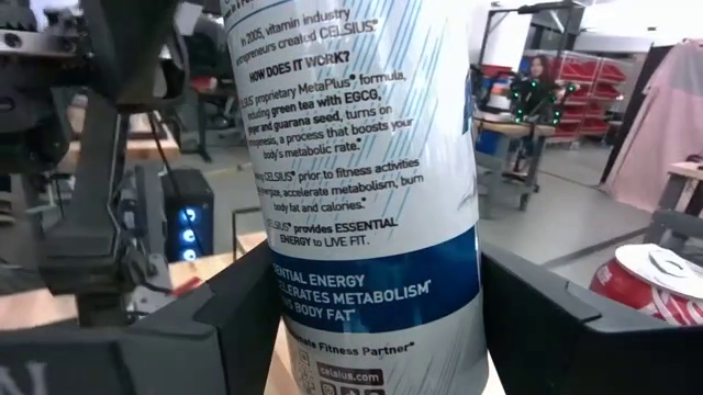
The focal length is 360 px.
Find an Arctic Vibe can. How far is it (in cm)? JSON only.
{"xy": [353, 65], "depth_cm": 6.8}
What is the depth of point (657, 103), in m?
3.601
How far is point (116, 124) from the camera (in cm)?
42.6
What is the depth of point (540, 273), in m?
0.079
